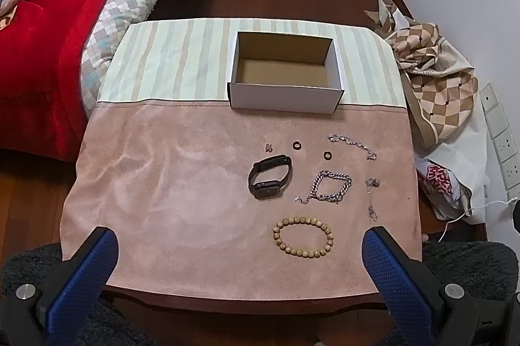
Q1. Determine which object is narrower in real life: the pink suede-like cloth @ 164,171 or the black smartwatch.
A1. black smartwatch

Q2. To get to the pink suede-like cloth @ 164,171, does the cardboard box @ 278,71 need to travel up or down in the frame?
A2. down

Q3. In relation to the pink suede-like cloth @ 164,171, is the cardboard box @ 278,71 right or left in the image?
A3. right

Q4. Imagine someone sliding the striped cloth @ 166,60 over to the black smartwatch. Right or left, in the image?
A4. right

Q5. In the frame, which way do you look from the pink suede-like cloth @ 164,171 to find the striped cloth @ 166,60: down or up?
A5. up

